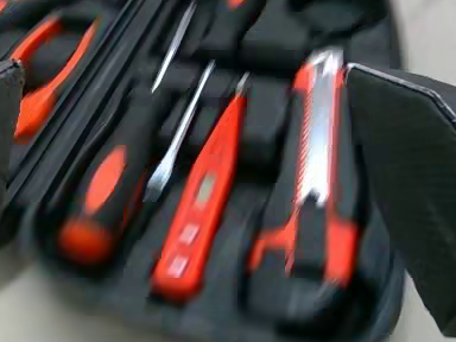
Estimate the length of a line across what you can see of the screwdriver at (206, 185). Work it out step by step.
Real size ≈ 1.7 cm
Edges: (188, 180), (228, 193)
Size in pixels = sqrt((228 - 188)^2 + (193 - 180)^2) = 42 px
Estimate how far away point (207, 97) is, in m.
0.223
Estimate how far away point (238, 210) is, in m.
0.189
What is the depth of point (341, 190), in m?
0.179
